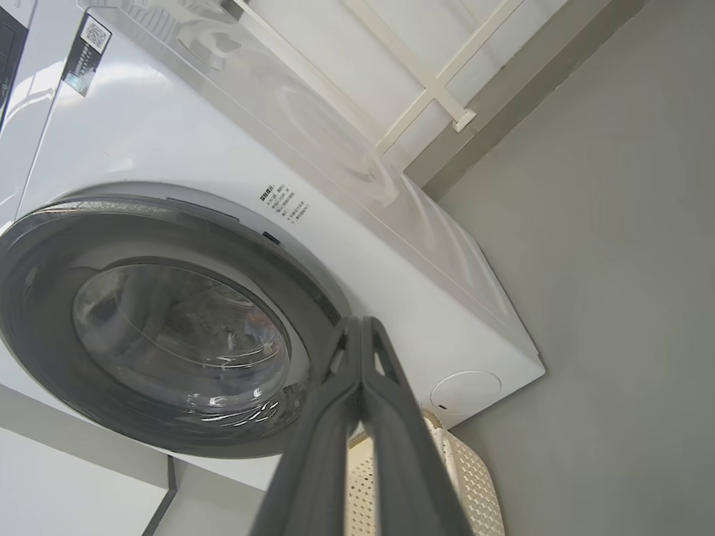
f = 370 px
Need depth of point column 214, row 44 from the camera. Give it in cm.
~42.3 centimetres

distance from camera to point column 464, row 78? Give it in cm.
~108.3 centimetres

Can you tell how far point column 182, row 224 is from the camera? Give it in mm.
~331 millimetres

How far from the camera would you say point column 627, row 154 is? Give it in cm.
~65.1 centimetres

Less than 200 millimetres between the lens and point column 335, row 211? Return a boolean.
False

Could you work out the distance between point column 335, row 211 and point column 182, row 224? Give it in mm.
~146 millimetres

